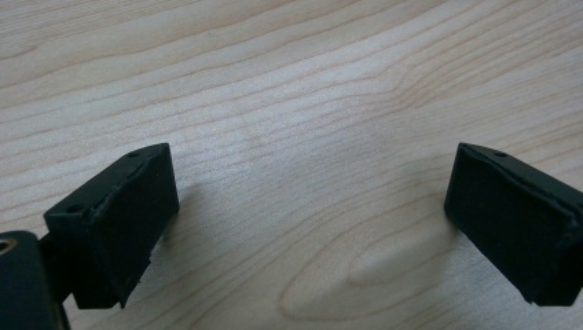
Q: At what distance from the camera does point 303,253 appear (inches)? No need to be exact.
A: 4
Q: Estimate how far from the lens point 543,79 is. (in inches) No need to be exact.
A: 5
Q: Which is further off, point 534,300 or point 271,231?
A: point 271,231
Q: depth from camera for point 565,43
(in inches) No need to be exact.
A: 5
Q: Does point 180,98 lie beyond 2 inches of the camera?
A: yes
